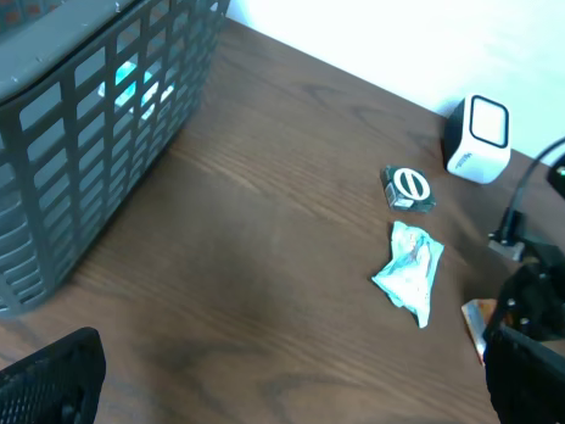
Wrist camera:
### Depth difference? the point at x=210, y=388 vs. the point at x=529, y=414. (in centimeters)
28 centimetres.

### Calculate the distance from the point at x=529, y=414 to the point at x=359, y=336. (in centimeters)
36 centimetres.

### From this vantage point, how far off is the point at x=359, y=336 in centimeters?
42 centimetres.

